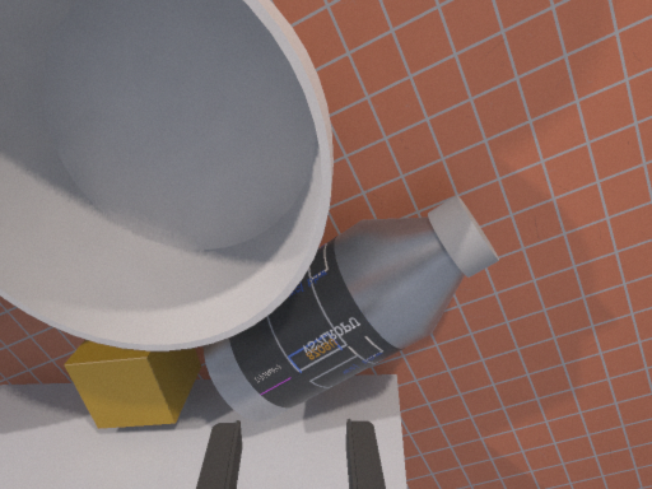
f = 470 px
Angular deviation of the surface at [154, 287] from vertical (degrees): 8
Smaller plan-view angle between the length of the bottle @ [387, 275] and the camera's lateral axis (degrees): 38
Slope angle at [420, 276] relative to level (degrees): 33
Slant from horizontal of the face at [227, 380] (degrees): 25
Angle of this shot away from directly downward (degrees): 27
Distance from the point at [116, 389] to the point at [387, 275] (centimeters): 14
